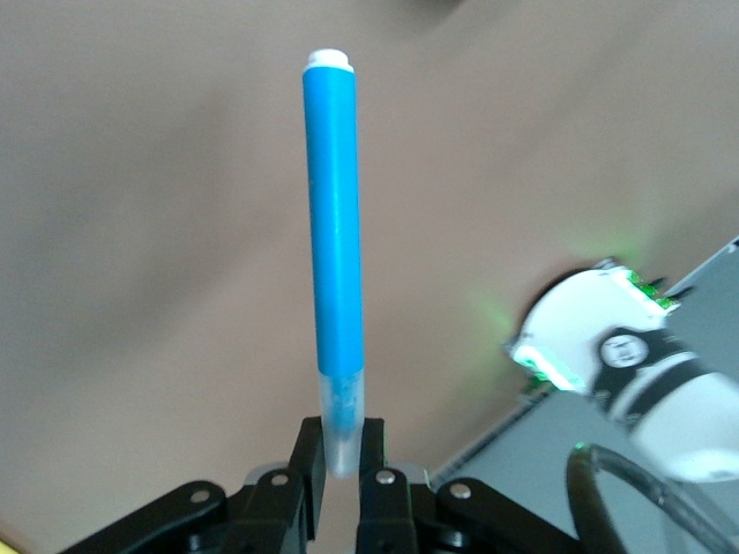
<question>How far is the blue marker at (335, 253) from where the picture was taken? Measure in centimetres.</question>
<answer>12.5 centimetres</answer>
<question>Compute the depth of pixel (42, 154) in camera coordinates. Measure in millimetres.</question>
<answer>269 millimetres</answer>
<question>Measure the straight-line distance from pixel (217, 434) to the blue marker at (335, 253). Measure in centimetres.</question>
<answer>42.5 centimetres</answer>
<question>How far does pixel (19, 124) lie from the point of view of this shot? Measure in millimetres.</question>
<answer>257 millimetres</answer>
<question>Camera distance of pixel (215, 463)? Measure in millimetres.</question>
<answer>507 millimetres</answer>
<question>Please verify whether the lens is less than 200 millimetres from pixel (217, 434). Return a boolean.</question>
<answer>false</answer>
